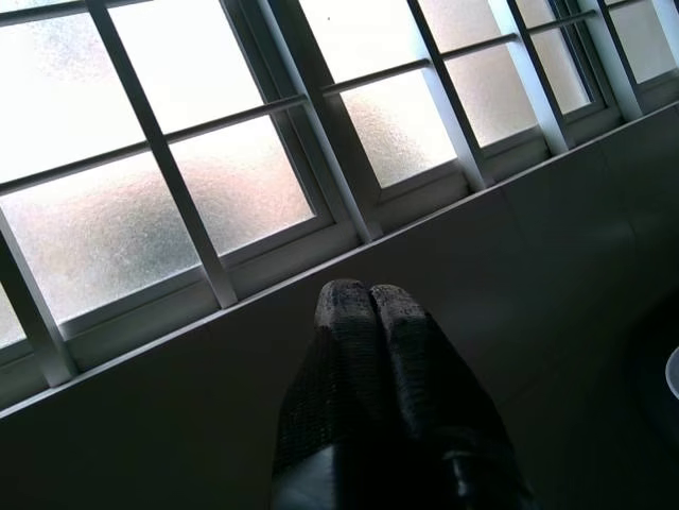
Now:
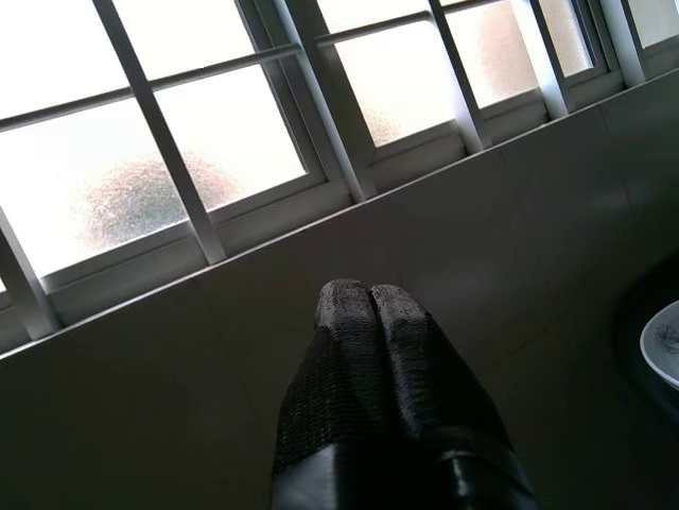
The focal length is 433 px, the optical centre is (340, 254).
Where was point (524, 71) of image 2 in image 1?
[523, 110]
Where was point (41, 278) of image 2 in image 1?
[60, 325]
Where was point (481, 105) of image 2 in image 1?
[482, 144]
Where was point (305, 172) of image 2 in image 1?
[313, 215]
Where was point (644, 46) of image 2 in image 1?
[639, 82]
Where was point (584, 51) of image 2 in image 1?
[580, 89]
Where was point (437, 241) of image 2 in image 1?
[444, 279]
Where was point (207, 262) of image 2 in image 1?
[219, 306]
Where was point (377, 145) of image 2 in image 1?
[382, 186]
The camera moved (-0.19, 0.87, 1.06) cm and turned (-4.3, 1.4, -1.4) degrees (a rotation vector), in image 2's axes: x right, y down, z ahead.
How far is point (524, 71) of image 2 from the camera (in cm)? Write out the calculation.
Same point in image 1: (523, 110)
Lens distortion: small
With the camera's turn undone = (523, 110) rotated by (4.3, -1.4, 1.4) degrees = (519, 79)
Parallax in y = 79 − 71 = 8 px, too small to triangulate
Estimated depth ≈ 65.8 cm
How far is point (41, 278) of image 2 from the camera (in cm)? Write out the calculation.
Same point in image 1: (60, 325)
Lens distortion: small
With the camera's turn undone = (60, 325) rotated by (4.3, -1.4, 1.4) degrees = (46, 286)
Parallax in y = 286 − 278 = 8 px, too small to triangulate
Estimated depth ≈ 41.6 cm
